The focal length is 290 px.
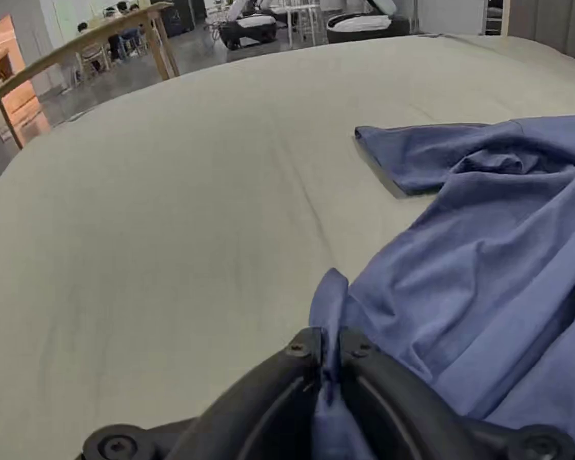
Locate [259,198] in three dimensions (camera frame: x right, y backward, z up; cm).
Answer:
(-2.9, -29.5, 3.2)

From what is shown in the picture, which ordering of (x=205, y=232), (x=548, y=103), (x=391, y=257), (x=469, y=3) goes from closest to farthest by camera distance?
(x=391, y=257)
(x=205, y=232)
(x=548, y=103)
(x=469, y=3)

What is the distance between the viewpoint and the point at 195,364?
18.5cm

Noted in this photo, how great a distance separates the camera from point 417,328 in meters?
0.144

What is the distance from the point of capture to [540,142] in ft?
0.757

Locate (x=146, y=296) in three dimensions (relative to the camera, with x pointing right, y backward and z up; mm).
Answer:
(-122, -233, -58)

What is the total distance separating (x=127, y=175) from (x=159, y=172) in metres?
0.066

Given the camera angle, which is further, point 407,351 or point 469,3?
point 469,3

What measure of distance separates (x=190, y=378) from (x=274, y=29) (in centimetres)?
378.0

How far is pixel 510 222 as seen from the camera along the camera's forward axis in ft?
0.657

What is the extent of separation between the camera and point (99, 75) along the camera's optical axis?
4.809 meters

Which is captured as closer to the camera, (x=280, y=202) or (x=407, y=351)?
(x=407, y=351)

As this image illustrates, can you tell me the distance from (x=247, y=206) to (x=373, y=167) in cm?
13.9

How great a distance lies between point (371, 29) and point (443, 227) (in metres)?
2.383

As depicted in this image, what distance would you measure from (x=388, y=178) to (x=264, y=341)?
0.196 metres

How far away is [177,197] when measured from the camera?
1.063ft

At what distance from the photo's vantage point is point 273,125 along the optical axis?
41.0 cm

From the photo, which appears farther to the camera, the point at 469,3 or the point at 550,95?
the point at 469,3

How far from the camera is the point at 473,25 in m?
1.883

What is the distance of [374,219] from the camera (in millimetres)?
246

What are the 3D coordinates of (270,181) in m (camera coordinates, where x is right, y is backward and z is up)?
(-0.019, -0.311, 0.051)

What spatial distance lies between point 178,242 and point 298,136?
208 millimetres

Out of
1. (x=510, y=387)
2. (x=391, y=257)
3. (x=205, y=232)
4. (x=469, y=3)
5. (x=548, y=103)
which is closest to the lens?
(x=510, y=387)
